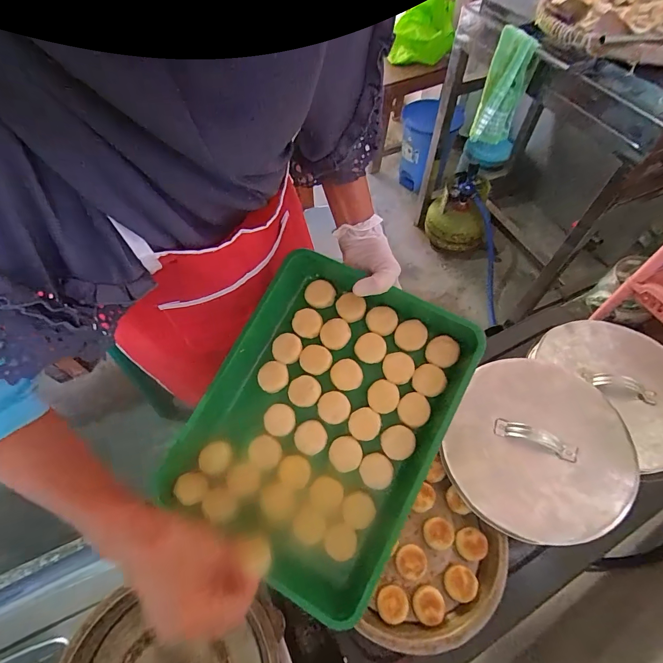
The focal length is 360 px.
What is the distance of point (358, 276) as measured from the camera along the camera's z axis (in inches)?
19.08

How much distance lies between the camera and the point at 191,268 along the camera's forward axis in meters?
0.452

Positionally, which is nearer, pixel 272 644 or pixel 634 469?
pixel 272 644

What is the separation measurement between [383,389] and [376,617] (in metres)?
0.284

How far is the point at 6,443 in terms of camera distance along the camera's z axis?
28.8cm

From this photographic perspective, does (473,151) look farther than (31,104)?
Yes

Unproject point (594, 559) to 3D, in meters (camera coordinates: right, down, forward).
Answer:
(0.535, 0.464, 0.734)

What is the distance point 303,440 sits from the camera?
17.46 inches

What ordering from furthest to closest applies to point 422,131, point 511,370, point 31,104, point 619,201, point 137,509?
1. point 422,131
2. point 619,201
3. point 511,370
4. point 137,509
5. point 31,104

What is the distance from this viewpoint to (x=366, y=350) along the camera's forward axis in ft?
1.529

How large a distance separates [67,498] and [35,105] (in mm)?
272

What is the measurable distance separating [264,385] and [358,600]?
0.830ft

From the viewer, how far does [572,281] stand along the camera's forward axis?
1263 millimetres

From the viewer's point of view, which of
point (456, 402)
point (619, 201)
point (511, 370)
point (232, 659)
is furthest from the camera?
point (619, 201)

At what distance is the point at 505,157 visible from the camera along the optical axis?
5.549ft

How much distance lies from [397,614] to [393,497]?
0.569 ft

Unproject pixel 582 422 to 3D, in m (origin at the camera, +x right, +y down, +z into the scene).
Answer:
(0.366, 0.133, 0.528)

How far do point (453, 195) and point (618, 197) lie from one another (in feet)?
2.003

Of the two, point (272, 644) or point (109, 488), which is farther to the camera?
point (272, 644)

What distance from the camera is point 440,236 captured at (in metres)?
1.495

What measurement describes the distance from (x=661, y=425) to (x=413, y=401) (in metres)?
0.416

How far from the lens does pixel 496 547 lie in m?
0.488

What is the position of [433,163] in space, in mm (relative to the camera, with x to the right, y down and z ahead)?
(410, -672, 1450)
